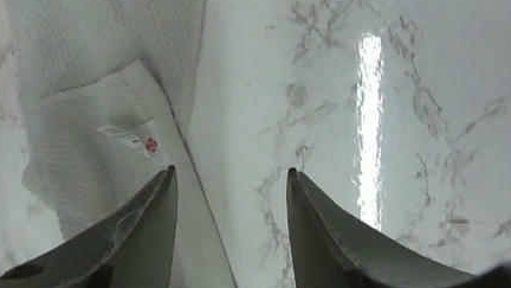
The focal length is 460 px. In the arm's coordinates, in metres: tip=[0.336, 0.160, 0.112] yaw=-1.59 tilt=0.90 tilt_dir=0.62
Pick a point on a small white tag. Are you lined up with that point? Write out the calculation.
Small white tag: at (142, 139)
Spot straight below the gripper: (352, 127)
Gap right in the picture ≈ -0.151 m
Gap up in the picture ≈ -0.027 m
Picture right, in the arm's axes = (cos(yaw), sin(yaw)) = (cos(-1.59), sin(-1.59)) = (-0.019, -1.000)
Picture up, in the arm's axes = (-sin(yaw), cos(yaw)) = (1.000, -0.019)
Move = gap right × picture right + gap up × picture up = -0.151 × (-0.019, -1.000) + (-0.027) × (1.000, -0.019) = (-0.024, 0.152) m
Goal = tip + move = (0.336, 0.160) + (-0.024, 0.152) = (0.312, 0.312) m
Distance to move = √((-0.024)² + 0.152²) = 0.154 m
Lined up (within 0.02 m)? 0.154 ≥ 0.02, so no
